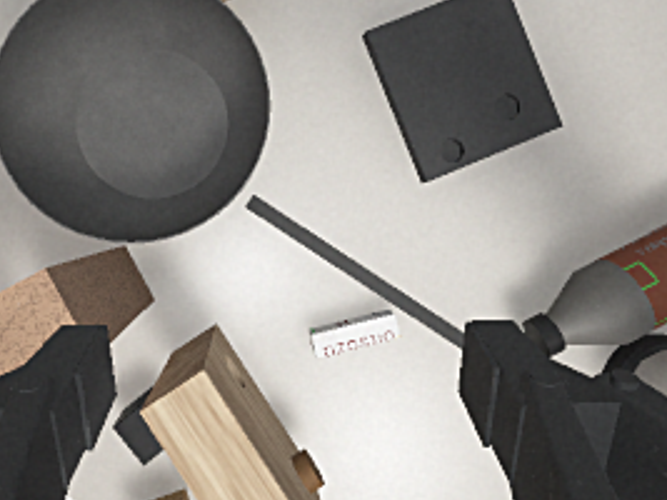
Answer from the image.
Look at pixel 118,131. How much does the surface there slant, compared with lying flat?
about 0 deg

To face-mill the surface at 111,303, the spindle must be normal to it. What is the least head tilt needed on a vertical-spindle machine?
about 90 deg

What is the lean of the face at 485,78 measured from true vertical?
about 90 deg

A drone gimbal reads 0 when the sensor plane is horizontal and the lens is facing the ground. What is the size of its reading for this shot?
about 10 deg

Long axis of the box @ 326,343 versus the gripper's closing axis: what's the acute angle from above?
about 13 deg

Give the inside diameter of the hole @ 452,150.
about 1.9 cm

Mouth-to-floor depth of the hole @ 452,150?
about 0.8 cm

